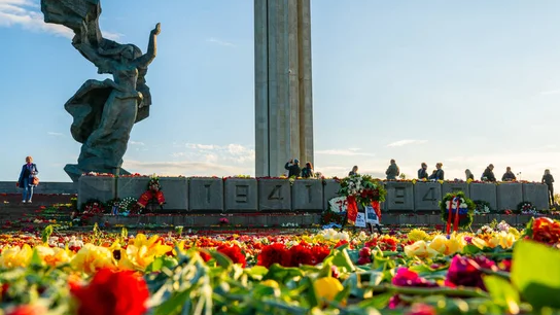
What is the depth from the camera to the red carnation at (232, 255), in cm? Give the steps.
Opposite edges: (219, 246), (245, 265)
True size across the line of sight ≈ 10.9 cm
Size in pixels = sqrt((245 - 219)^2 + (265 - 246)^2) = 32 px
Focal length ≈ 590 px
Distance = focal length * true size / size in pixels = 590 * 10.9 / 32 = 201.0 cm
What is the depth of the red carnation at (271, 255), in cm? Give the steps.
Opposite edges: (257, 256), (289, 256)
True size across the line of sight ≈ 11.1 cm
Size in pixels = 289 - 257 = 32 px
Distance = focal length * true size / size in pixels = 590 * 11.1 / 32 = 204.7 cm
